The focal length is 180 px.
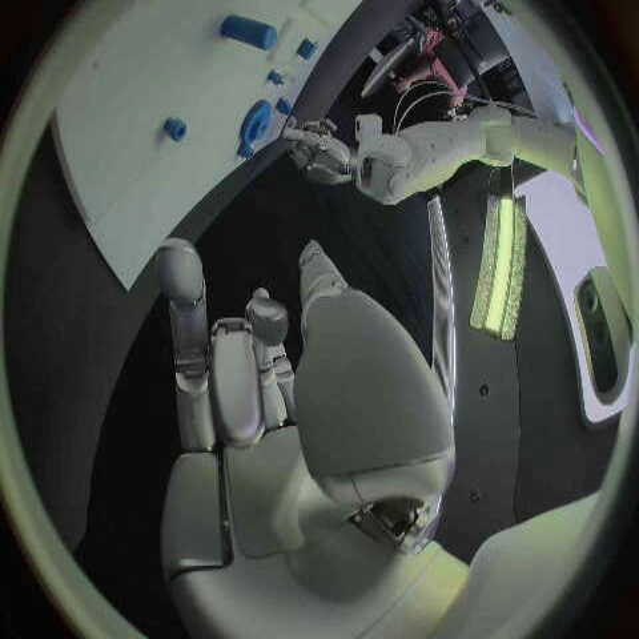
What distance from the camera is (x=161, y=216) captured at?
0.489 ft

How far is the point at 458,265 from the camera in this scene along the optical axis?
5.401 feet

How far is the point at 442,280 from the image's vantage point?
5.796 ft

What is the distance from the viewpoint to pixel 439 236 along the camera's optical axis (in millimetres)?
2051

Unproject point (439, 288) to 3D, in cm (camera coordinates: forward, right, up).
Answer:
(175.7, 141.6, 28.9)

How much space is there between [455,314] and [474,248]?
29.22 inches

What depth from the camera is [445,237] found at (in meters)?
1.958

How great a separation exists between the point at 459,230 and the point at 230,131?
265.4 cm

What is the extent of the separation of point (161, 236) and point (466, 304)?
210.4cm

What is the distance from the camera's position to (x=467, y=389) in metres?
1.135

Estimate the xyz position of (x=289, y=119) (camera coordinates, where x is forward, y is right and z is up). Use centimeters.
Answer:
(31.0, -5.8, 36.3)

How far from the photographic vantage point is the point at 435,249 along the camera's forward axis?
202.0 cm

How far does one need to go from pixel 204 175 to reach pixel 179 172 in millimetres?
60

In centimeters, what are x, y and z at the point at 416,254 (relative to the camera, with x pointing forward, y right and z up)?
(162.9, 102.5, 52.9)

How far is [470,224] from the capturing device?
1658 millimetres

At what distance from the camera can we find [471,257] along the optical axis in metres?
1.524
